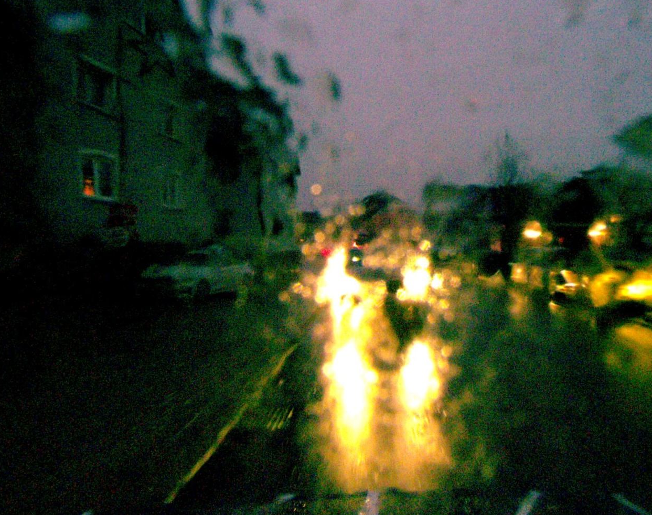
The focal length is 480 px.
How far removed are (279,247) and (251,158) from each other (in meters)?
5.20

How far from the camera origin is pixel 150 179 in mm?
14856

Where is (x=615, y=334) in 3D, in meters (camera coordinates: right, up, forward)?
(5.62, -1.49, 8.73)

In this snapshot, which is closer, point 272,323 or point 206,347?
point 206,347

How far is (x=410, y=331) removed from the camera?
33.7 feet

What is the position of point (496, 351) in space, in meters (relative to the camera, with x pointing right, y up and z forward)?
(2.70, -1.48, 7.27)

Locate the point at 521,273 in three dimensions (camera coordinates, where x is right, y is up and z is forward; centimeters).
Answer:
(736, -60, 1719)

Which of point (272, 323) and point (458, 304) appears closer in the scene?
point (272, 323)

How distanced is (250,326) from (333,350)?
9.50ft

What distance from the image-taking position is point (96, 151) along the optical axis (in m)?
12.8

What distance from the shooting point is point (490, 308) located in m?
12.4

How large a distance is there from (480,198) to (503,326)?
68.1 m

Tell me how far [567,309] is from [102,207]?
40.6ft

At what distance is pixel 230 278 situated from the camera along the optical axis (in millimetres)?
14951

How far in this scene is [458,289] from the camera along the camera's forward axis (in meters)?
18.2

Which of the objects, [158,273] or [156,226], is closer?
[158,273]

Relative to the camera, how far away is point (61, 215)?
11697 mm

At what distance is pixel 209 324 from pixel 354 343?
3.64 meters

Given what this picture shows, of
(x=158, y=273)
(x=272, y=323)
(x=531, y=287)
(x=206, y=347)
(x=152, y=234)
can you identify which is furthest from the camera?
(x=531, y=287)

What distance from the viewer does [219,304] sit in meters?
14.0

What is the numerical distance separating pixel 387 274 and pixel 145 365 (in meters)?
5.40

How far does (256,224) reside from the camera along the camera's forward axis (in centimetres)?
2419

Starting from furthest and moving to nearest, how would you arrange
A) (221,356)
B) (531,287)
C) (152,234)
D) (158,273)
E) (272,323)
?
(531,287), (152,234), (158,273), (272,323), (221,356)
